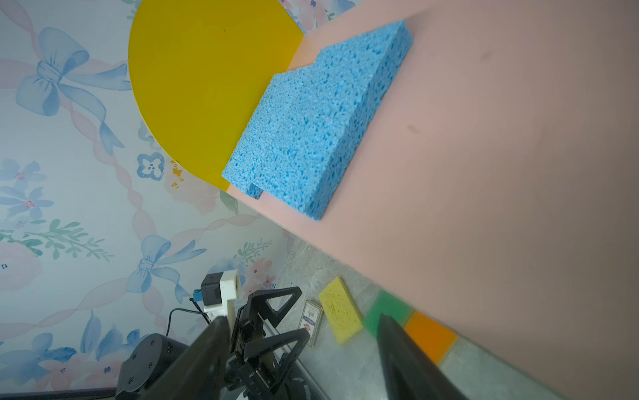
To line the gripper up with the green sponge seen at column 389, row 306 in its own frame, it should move 7.1 inches to the right and 11.7 inches down.
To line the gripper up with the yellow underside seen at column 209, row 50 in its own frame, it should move 3.4 inches to the left and 4.4 inches up.
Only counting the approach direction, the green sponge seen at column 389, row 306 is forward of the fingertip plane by 9.9 inches.
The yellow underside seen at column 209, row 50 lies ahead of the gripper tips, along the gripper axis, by 7.6 inches.
